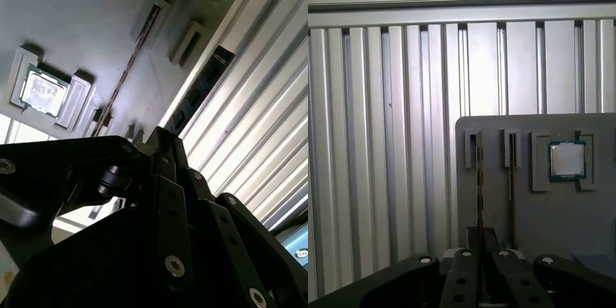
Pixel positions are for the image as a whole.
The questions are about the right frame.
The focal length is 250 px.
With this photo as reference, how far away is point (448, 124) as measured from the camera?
10.14 inches

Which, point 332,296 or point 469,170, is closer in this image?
point 332,296

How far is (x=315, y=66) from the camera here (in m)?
0.257

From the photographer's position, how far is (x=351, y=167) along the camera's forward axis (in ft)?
0.852

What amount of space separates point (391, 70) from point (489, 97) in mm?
103

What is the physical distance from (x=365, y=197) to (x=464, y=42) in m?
0.188

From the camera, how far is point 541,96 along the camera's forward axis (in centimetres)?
25.6

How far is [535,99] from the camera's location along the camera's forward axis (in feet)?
0.841

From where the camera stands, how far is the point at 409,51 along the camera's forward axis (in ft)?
0.842

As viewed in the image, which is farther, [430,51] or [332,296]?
[430,51]

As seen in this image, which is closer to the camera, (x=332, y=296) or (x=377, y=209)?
(x=332, y=296)

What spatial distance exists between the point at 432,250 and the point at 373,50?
21.4 centimetres

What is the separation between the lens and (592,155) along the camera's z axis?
0.242m

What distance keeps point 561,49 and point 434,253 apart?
24.5 cm

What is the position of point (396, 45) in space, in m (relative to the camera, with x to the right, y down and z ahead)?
(-0.067, -0.110, 0.256)

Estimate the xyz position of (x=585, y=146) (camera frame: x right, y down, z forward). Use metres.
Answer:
(0.118, -0.008, 0.241)

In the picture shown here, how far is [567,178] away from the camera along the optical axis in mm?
243

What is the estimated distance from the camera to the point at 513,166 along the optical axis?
23.5 centimetres

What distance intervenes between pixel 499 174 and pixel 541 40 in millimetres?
142

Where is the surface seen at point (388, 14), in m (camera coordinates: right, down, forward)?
(-0.074, -0.141, 0.256)

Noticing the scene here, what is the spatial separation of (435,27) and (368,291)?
24.5 centimetres
